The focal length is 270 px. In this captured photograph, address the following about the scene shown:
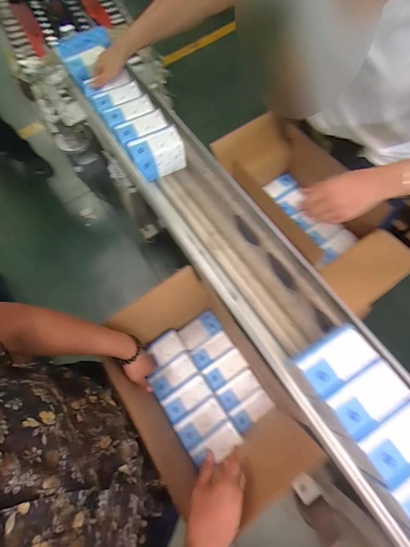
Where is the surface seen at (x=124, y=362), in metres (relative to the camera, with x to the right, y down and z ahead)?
(-0.155, 0.173, 0.527)

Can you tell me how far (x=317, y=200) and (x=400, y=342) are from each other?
1.157 m

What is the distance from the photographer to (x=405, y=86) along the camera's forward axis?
1.583 ft

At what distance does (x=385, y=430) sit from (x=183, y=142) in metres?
0.688

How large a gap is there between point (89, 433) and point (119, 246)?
4.636ft

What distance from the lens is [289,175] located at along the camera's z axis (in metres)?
0.866

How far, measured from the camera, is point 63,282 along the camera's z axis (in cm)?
162.8

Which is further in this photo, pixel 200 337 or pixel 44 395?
pixel 200 337

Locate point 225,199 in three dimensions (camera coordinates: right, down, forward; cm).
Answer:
(5.2, -18.5, 68.0)

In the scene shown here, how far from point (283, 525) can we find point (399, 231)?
140.5 centimetres

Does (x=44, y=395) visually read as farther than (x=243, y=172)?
No

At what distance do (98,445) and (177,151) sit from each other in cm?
60.3

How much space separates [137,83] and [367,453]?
941mm

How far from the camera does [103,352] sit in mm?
486

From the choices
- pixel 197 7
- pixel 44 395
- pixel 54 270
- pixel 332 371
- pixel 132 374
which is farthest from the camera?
pixel 54 270

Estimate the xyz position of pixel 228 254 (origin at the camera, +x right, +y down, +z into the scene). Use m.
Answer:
(0.054, -0.044, 0.627)

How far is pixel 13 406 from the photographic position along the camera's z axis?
244mm

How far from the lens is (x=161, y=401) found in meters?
0.673

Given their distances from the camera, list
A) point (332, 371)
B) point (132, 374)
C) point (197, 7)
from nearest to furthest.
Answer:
point (332, 371) → point (132, 374) → point (197, 7)

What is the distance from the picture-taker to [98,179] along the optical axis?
106.1 cm

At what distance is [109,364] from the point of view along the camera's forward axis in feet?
1.747

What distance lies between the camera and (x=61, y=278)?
5.345ft
